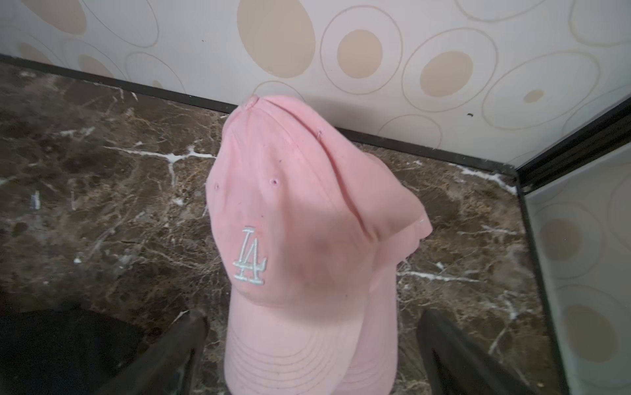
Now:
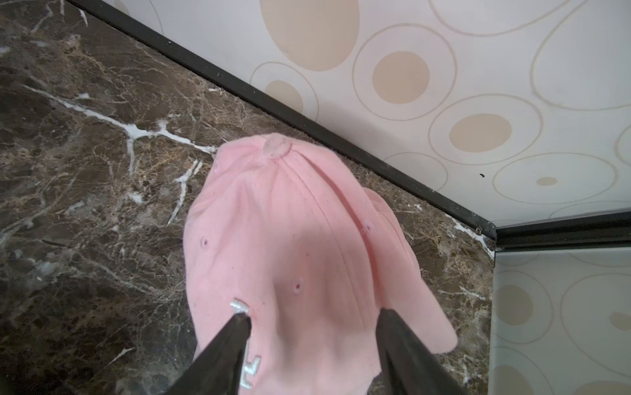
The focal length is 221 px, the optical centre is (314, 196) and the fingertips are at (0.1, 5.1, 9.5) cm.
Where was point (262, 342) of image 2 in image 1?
[266, 245]
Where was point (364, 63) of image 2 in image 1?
[327, 53]
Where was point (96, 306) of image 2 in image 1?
[159, 282]
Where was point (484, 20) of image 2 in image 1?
out of view
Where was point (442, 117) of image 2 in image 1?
[407, 73]
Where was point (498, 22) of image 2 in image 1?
out of view
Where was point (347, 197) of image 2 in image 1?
[300, 116]
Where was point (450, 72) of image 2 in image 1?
[395, 32]
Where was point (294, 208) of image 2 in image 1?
[263, 130]
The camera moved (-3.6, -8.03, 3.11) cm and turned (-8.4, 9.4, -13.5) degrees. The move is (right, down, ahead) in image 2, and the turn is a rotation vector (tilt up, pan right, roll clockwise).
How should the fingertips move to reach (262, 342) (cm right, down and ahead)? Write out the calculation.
Match in image 1: (266, 245)
Lens distortion: small
Without the rotation = (266, 245) rotated by (8.4, -9.4, 13.5) degrees = (221, 197)
Shift in y = 197 - 342 = -145 px
Pixels from centre = 197 - 196 = 1 px
Depth = (focal length * move down - pixels from centre * move ahead) / shift = (221 * (-8.03) - 1 * 3.11) / (-145) = (-1774.63 - 3.11) / (-145) = -1777.74 / (-145) = 12.3 cm
Right of the camera: about -2.9 cm
Down from the camera: about 7.6 cm
From the fingertips = (right, down, depth) - fingertips = (-2.9, 7.6, 12.3) - (0.1, 5.1, 9.5) = (-3.0, 2.5, 2.8) cm
Would the fingertips close on that exact spot? no
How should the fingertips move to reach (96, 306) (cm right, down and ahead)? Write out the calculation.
Match in image 1: (159, 282)
Lens distortion: small
Without the rotation = (159, 282) rotated by (8.4, -9.4, 13.5) degrees = (90, 210)
Shift in y = 210 - 306 = -96 px
Pixels from centre = 210 - 196 = 14 px
Depth = (focal length * move down - pixels from centre * move ahead) / shift = (221 * (-8.03) - 14 * 3.11) / (-96) = (-1774.63 - 43.54) / (-96) = -1818.17 / (-96) = 18.9 cm
Right of the camera: about -18.7 cm
Down from the camera: about 8.9 cm
From the fingertips = (right, down, depth) - fingertips = (-18.7, 8.9, 18.9) - (0.1, 5.1, 9.5) = (-18.8, 3.8, 9.4) cm
Would the fingertips close on that exact spot? no
